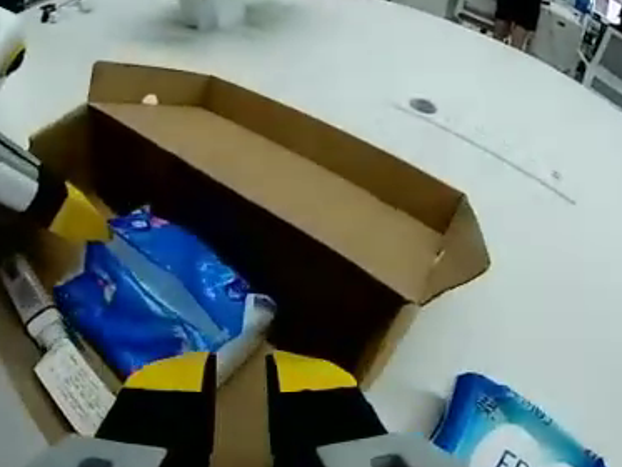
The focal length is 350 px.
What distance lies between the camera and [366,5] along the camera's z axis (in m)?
0.80

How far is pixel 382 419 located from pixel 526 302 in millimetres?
165

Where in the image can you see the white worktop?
[571, 256]

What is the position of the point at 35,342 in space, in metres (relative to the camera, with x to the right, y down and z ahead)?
(-0.174, 0.079, 0.171)

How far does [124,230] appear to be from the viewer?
0.670ft

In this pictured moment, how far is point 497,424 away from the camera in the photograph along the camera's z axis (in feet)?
0.56

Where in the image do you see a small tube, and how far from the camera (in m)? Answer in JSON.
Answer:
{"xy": [34, 302], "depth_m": 0.184}

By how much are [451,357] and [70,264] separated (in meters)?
0.30

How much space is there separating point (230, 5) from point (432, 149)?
49.5cm

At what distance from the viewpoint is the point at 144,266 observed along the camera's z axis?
7.63 inches

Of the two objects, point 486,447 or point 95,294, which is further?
point 95,294

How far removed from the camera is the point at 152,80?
29.7 centimetres

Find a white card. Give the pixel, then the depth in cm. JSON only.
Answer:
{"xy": [72, 387], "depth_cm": 13.0}

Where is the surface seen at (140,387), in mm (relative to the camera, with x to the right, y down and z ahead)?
(-44, 44, 82)

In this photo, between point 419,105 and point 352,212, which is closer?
point 352,212

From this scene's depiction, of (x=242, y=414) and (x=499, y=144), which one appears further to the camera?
(x=499, y=144)

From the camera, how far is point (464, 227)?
8.72 inches

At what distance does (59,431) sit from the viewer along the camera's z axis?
108mm

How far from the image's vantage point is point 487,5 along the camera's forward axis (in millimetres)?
2235

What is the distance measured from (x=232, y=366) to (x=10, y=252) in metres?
0.20

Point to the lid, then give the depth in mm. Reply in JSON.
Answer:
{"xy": [371, 164], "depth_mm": 306}
